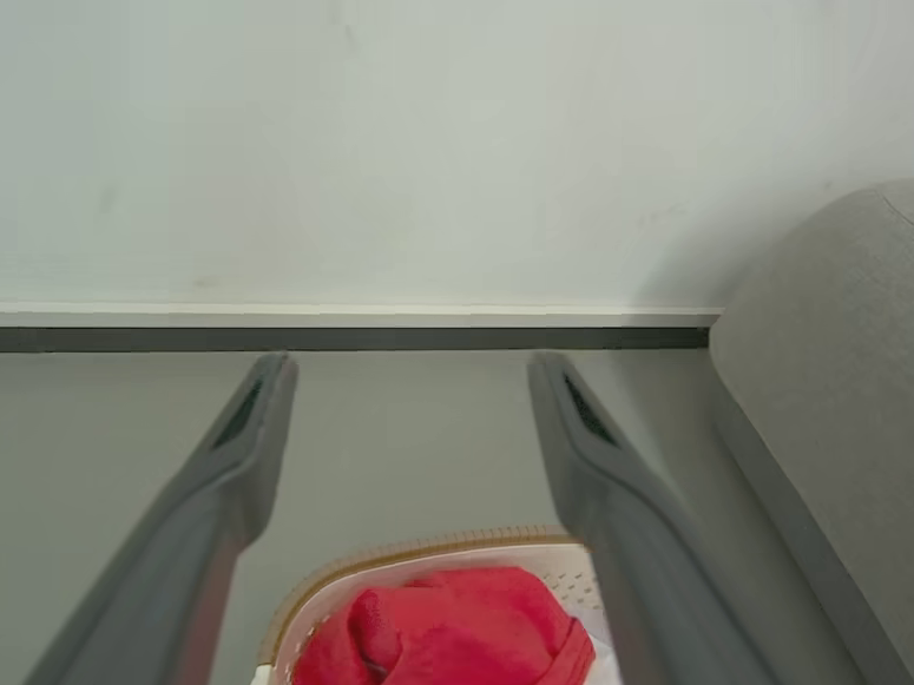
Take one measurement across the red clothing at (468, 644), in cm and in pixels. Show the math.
True size ~ 18.9 cm
Edges: (307, 644), (591, 644)
Size in pixels = 591 - 307 = 284 px
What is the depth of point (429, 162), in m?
0.56
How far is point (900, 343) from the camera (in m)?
0.42
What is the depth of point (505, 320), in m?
0.70
